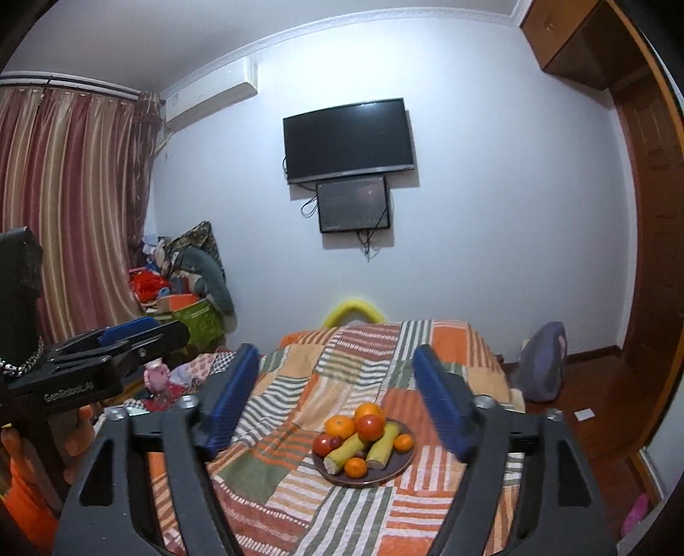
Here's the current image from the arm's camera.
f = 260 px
Measured from the camera, the spot at pixel [335, 470] is 35.9 centimeters away.
Of the spot at pixel [446, 461] and the spot at pixel [451, 185], the more distant from the viewpoint is the spot at pixel [451, 185].
Along the optical axis, the spot at pixel [511, 121] is offset behind the spot at pixel [296, 409] by 50.2 centimeters.
Of the spot at pixel [147, 126] and the spot at pixel [310, 343], the camera is farther from the spot at pixel [147, 126].
